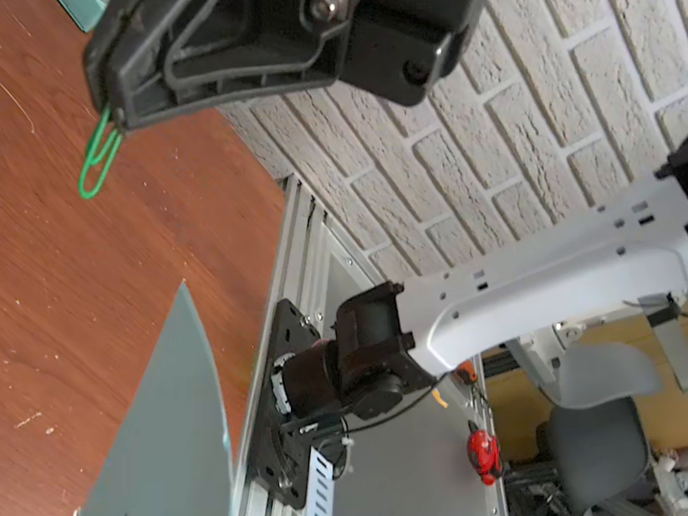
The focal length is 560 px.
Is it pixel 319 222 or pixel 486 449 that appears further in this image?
pixel 486 449

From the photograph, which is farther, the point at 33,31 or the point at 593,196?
the point at 593,196

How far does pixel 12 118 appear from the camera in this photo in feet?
1.233

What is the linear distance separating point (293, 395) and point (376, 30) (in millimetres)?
383

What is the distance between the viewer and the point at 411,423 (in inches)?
29.91

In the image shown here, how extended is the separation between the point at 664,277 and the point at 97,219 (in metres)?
0.385

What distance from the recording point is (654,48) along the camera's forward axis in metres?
0.648

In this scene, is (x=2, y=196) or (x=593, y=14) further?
(x=593, y=14)

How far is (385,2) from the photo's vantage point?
16.9 cm

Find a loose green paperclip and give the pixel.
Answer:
(100, 162)

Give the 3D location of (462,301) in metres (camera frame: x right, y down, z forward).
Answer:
(0.082, 0.031, 0.441)

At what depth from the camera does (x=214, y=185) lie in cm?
57.8

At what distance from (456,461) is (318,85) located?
0.752 meters

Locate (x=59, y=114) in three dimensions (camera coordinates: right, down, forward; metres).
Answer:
(-0.228, -0.107, 0.418)

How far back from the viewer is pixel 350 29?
0.561 ft

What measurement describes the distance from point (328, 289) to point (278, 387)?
212 millimetres

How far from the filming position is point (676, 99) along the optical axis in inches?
26.89

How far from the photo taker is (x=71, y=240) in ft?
1.249
